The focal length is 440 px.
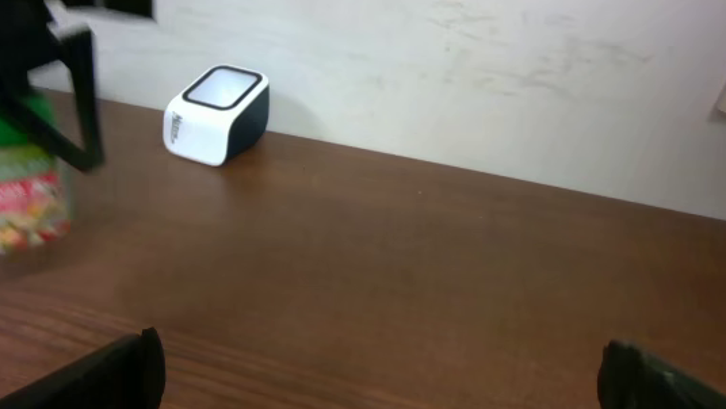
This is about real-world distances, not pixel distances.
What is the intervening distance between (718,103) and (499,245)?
34.7cm

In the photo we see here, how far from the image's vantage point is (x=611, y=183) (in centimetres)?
60.2

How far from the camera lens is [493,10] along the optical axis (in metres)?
0.53

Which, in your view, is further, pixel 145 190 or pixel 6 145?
pixel 145 190

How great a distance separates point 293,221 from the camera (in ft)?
1.48

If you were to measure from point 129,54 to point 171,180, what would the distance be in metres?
0.27

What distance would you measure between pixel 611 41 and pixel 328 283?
446 millimetres

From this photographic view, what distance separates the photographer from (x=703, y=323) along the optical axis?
397mm

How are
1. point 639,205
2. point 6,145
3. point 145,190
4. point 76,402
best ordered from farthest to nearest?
point 639,205, point 145,190, point 6,145, point 76,402

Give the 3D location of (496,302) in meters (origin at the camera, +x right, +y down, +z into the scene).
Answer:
(0.117, 0.086, 0.383)

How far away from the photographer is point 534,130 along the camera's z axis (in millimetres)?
585

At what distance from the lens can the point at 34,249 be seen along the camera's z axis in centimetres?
36.3

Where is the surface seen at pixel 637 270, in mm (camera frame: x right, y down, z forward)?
(291, 70, 459)

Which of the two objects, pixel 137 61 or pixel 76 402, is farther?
pixel 137 61

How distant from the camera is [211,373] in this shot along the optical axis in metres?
0.28

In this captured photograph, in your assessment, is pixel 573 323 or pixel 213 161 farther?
pixel 213 161

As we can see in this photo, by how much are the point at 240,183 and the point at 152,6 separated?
0.768ft

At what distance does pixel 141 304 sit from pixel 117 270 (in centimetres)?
4.9

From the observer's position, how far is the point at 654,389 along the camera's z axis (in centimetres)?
7.4

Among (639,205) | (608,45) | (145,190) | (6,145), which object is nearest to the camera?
(6,145)

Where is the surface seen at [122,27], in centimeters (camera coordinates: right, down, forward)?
(-33.8, -24.9, 61.7)

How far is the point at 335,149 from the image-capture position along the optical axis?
620mm

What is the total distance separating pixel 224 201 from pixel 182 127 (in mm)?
120
